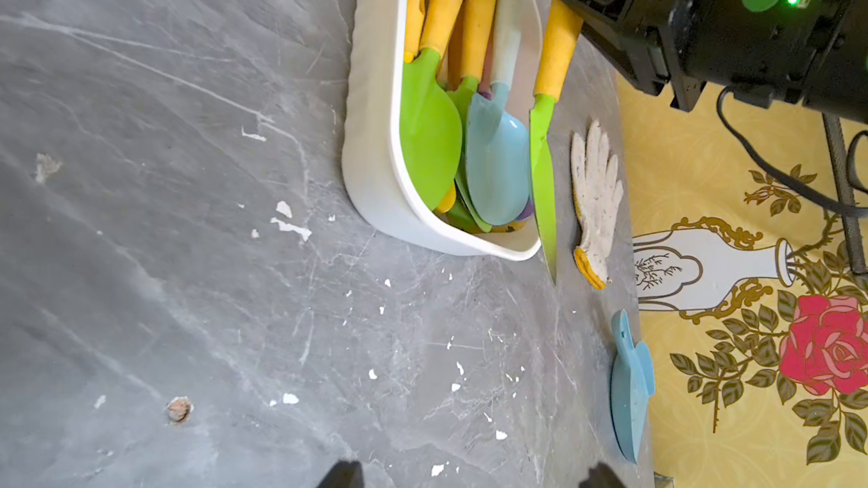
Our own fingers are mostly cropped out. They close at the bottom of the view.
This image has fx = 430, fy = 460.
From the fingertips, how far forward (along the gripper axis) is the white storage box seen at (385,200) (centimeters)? about 16.1 cm
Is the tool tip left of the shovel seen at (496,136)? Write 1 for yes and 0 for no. 1
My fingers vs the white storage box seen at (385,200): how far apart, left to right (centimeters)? left by 4.2 cm
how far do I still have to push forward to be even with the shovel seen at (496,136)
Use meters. about 0.264 m
